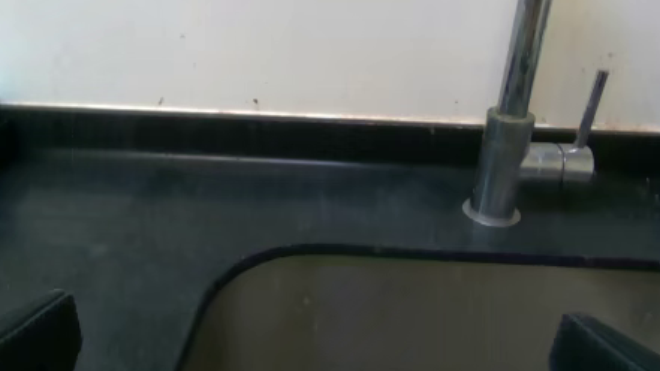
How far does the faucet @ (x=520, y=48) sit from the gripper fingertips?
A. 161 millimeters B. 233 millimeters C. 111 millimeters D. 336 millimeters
D
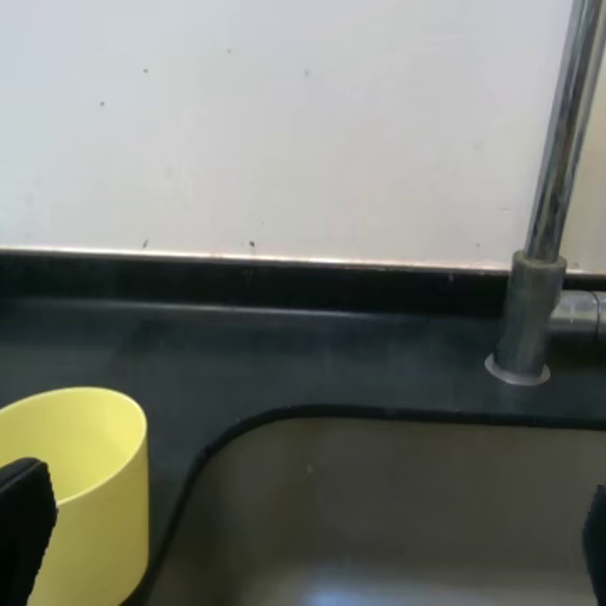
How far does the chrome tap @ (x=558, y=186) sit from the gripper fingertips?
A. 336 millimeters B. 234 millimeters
A
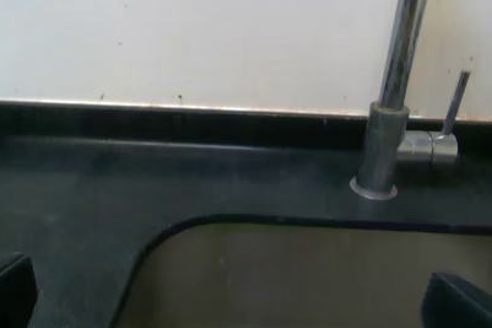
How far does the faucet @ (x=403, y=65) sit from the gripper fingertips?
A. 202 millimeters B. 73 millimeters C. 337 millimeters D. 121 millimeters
C
